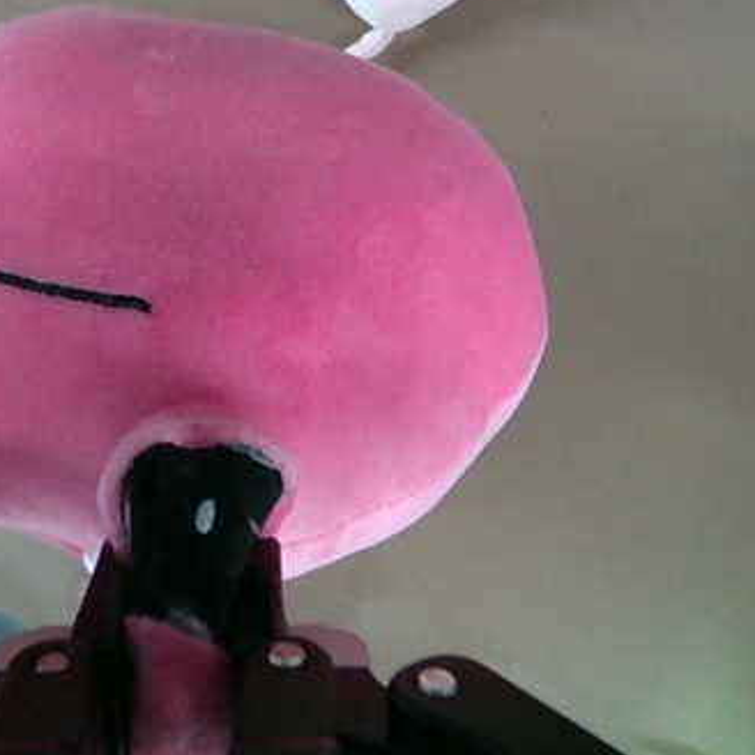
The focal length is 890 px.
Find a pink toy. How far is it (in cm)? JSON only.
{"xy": [130, 233], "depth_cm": 17.4}
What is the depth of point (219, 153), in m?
0.180
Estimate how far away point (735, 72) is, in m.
0.441
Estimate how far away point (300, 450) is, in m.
0.169
